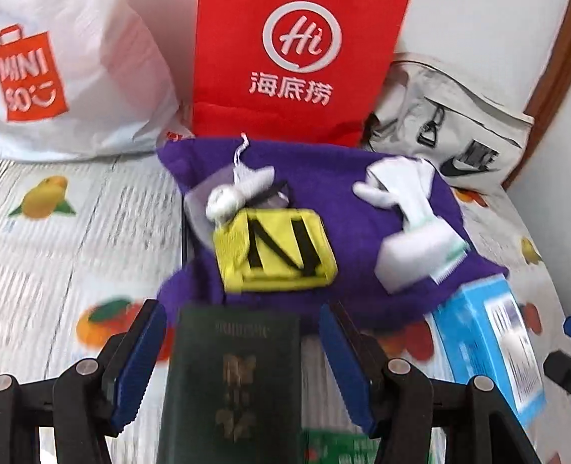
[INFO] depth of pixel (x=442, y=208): 0.365 meters
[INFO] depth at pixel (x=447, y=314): 0.271 meters
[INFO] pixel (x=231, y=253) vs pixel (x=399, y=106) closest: Pixel (x=231, y=253)
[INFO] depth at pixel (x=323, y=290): 0.267 meters
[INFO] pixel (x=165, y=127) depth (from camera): 0.332 meters
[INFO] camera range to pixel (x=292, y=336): 0.183 meters
